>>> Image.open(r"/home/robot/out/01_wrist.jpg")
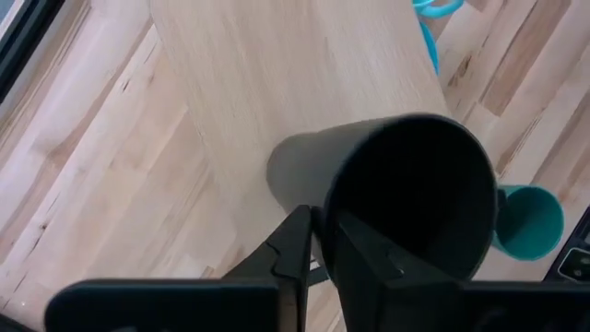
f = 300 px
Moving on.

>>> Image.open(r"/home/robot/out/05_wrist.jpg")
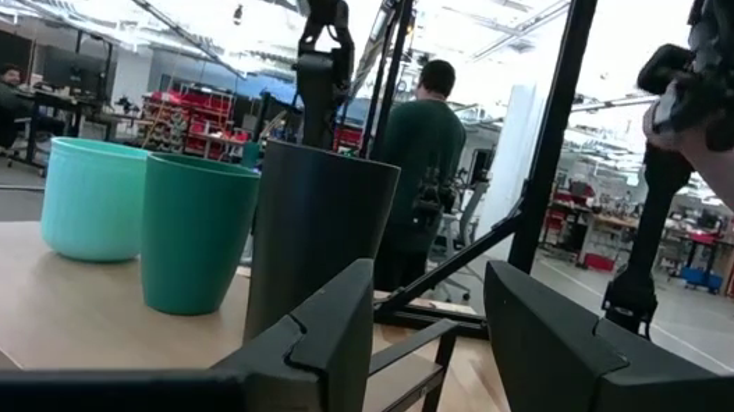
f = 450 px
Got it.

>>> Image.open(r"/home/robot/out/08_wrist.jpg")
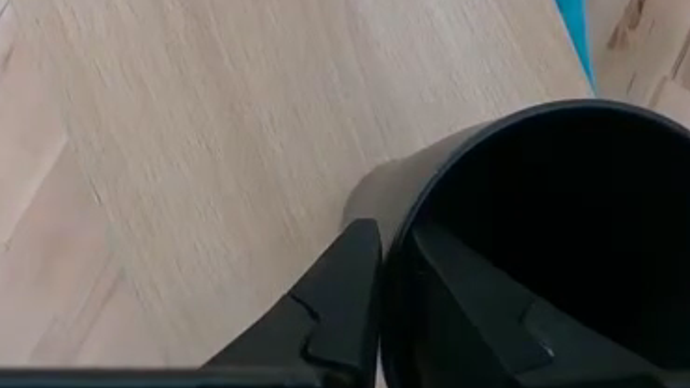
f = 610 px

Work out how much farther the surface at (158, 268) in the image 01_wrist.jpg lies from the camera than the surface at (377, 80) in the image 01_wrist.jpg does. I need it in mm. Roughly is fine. 139
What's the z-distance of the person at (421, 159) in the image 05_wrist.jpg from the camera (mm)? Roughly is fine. 1981
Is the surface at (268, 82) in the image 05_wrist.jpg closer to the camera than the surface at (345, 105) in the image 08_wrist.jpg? No
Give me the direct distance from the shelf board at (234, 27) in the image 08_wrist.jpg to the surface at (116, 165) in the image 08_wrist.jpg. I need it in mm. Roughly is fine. 67
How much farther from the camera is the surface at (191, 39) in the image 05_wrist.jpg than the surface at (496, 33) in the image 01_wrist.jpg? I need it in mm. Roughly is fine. 4733
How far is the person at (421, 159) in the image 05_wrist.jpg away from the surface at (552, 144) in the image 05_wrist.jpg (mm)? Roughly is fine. 1237
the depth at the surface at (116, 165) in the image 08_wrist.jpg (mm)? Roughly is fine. 221
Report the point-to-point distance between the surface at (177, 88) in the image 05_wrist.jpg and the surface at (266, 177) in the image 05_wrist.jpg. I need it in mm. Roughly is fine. 5650
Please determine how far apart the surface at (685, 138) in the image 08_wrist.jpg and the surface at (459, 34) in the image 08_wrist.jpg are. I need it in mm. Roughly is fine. 133
